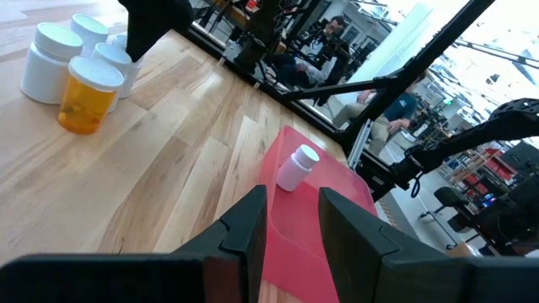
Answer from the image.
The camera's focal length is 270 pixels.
In this wrist-cam shot, is the white cap at (59,41) right of the fingers? Answer: No
How far sideways must you move the gripper to be aligned with the orange pill bottle at (96,78)? Say it as you would aloud. Answer: Left: seventeen centimetres
What's the remaining forward stroke to the white cap at (59,41)? Say it as you would aloud. Answer: Seventeen centimetres
Tell me how far into the scene the orange pill bottle at (96,78) sits, measured from the camera. Say it as you would aloud. Answer: Twenty-five centimetres
